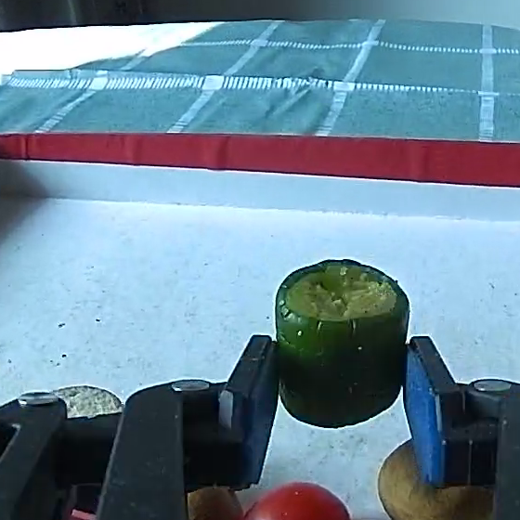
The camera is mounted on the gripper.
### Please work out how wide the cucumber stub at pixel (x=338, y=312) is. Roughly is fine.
25mm.

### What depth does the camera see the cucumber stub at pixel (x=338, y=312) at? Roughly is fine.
129mm.

